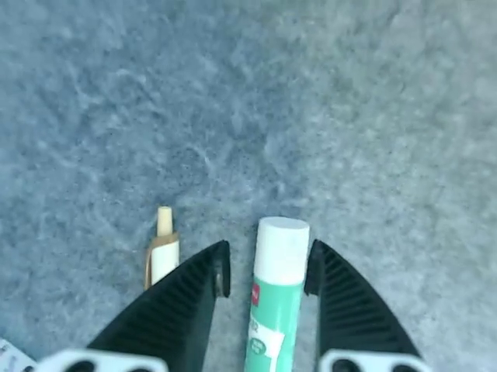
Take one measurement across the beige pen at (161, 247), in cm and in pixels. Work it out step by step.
True size ~ 1.2 cm
Edges: (149, 247), (179, 248)
Apparent size = sqrt((179 - 149)**2 + (248 - 247)**2) = 30 px
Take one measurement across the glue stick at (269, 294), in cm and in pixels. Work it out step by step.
True size ~ 1.9 cm
Edges: (252, 293), (300, 297)
Apparent size = sqrt((300 - 252)**2 + (297 - 293)**2) = 48 px
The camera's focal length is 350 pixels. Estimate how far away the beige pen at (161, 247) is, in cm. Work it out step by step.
Depth = focal length * true size / apparent size = 350 * 1.2 / 30 = 14.0 cm
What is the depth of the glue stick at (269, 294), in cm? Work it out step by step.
Depth = focal length * true size / apparent size = 350 * 1.9 / 48 = 13.9 cm
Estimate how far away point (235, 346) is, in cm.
15.6
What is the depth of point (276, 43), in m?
0.14
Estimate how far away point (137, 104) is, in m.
0.14
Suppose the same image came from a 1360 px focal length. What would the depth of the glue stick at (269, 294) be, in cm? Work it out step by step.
Depth = focal length * true size / apparent size = 1360 * 1.9 / 48 = 53.8 cm
